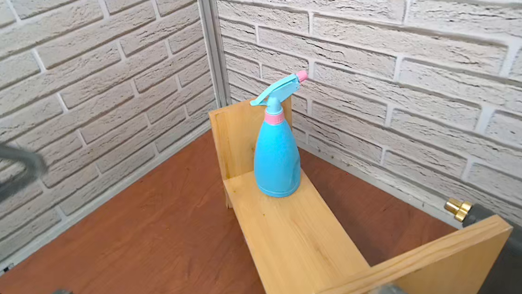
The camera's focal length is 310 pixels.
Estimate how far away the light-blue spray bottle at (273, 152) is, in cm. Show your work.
True span ~ 19.9 cm
Opposite edges: (271, 196), (279, 80)
Span in the image = sqrt((279 - 271)**2 + (196 - 80)**2) = 116 px
Distance from the camera = focal length * true span / span in the image = 310 * 19.9 / 116 = 53.2 cm
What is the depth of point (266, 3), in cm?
68.0
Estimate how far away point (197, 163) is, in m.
0.783
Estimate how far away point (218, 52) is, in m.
0.879
